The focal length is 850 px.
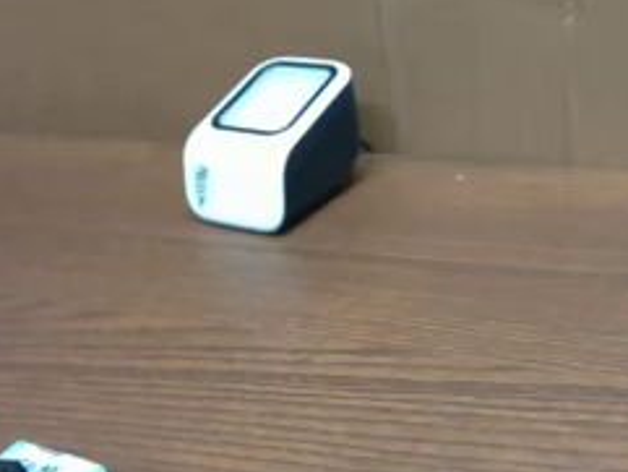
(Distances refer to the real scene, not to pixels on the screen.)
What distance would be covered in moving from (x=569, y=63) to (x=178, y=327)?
326mm

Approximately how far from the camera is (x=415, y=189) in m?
0.629

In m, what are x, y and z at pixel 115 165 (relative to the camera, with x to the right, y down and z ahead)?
(-0.164, -0.062, 0.775)

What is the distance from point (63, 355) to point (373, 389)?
184 mm

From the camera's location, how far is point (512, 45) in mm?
610

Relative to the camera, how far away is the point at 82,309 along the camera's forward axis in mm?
549

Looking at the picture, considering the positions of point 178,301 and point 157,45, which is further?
point 157,45

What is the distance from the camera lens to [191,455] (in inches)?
16.02

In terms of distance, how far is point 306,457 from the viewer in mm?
389

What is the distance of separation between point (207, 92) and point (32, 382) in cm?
36.5

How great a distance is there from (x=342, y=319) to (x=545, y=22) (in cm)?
27.1

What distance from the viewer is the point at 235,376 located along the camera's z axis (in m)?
0.456

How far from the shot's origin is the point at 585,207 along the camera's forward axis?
1.830 feet

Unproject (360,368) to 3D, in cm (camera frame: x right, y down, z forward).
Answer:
(2.6, 6.8, 44.1)

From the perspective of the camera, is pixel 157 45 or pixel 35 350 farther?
pixel 157 45

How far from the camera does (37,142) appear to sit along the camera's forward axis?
34.23 inches

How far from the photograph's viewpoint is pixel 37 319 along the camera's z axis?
54.9cm

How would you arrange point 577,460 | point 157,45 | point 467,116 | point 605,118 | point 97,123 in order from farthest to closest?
point 97,123
point 157,45
point 467,116
point 605,118
point 577,460

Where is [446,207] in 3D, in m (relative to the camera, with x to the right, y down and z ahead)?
(0.095, -0.020, 0.593)

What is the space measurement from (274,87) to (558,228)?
0.234 m

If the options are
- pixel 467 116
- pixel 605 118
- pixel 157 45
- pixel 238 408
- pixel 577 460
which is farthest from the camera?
pixel 157 45

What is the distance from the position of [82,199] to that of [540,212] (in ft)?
1.202

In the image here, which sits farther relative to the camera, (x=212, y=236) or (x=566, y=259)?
(x=212, y=236)
